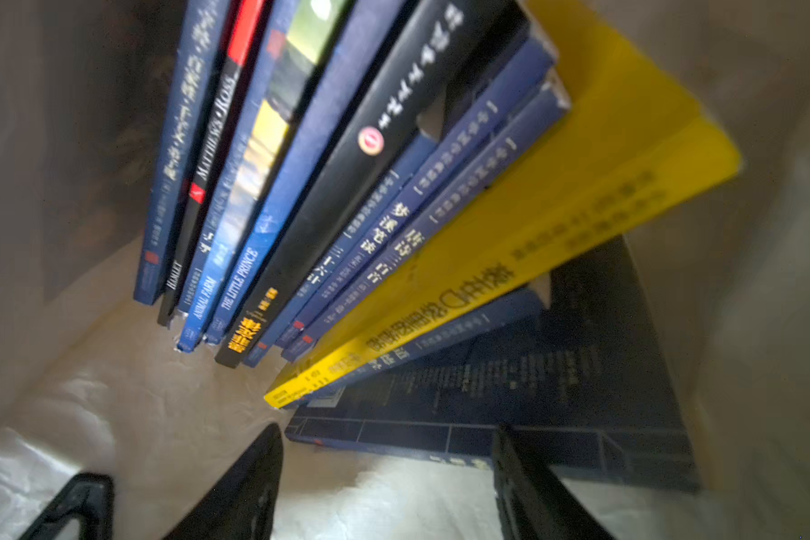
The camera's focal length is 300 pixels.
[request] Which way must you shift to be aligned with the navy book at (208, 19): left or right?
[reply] left
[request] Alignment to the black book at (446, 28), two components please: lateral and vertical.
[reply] right by 1.1cm / up by 10.0cm
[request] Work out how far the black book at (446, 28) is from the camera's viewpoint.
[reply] 6.1cm
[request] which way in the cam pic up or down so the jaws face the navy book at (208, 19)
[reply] up
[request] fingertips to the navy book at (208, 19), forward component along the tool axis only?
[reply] 2.3cm
